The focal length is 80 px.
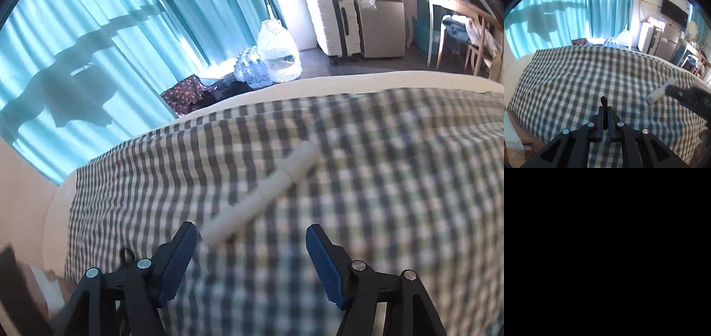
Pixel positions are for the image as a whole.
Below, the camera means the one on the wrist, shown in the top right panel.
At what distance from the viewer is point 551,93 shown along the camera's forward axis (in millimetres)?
152

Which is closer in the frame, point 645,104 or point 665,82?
point 645,104

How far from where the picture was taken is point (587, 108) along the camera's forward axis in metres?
0.143

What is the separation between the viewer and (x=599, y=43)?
1559 mm

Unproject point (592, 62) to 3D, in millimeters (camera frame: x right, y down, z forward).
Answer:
(-37, -54, 203)

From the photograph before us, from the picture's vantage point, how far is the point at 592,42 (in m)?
1.568

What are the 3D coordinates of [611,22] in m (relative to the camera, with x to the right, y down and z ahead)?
(0.100, -1.334, 1.396)

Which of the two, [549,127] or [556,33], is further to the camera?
[556,33]

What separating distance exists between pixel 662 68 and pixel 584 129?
244 mm

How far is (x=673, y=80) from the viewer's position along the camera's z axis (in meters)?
0.183

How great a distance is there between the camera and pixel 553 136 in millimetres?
103

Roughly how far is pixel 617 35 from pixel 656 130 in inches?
75.40

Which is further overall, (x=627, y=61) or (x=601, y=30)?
(x=601, y=30)

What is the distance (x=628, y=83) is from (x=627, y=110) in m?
0.062

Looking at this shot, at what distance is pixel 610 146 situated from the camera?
106 mm

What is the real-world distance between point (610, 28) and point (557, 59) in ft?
5.767

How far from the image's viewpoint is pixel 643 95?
16.3 centimetres
